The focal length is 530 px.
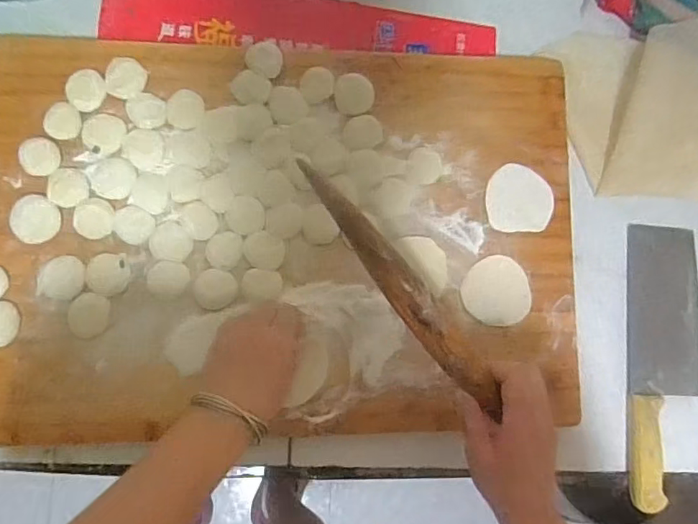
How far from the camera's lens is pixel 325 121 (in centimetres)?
50.8

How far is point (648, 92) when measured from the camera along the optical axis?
0.549m

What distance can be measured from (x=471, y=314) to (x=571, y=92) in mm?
282

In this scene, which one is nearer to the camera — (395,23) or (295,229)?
(295,229)

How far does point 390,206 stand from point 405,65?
0.145 meters

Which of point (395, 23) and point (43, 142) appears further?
point (395, 23)

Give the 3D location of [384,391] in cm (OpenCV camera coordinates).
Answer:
(3.3, 12.2, 49.9)

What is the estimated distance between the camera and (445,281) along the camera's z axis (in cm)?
51.5

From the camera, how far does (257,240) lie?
488 millimetres

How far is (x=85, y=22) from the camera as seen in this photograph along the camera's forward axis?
20.17 inches

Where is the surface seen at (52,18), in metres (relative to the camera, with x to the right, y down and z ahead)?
(-0.293, -0.240, 0.508)

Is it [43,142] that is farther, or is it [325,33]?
[325,33]

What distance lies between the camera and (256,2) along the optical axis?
1.775ft

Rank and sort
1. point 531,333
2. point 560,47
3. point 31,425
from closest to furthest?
point 31,425, point 531,333, point 560,47

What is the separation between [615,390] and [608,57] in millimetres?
361

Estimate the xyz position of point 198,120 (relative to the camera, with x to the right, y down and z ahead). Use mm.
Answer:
(-142, -133, 490)

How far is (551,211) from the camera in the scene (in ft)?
1.761

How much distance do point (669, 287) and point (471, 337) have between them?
243mm

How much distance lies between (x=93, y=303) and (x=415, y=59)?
38.6cm

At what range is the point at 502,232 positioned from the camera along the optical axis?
530mm

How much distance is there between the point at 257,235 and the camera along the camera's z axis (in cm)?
48.9

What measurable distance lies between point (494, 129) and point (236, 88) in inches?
10.24

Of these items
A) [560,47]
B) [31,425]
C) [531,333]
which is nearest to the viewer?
[31,425]
